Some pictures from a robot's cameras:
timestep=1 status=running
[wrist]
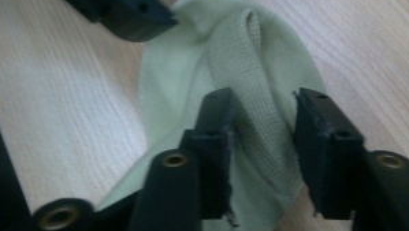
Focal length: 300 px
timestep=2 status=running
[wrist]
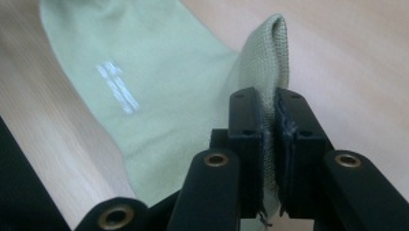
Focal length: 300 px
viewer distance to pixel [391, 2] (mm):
209
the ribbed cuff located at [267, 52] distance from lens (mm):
102
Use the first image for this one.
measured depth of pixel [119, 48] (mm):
138
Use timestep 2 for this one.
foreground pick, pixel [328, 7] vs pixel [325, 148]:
pixel [325, 148]
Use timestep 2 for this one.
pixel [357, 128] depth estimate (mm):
173
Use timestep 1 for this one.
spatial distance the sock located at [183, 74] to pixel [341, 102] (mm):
68
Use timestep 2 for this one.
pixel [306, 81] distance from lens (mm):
193
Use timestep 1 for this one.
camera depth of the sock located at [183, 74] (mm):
128
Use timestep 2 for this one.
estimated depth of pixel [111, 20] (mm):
181
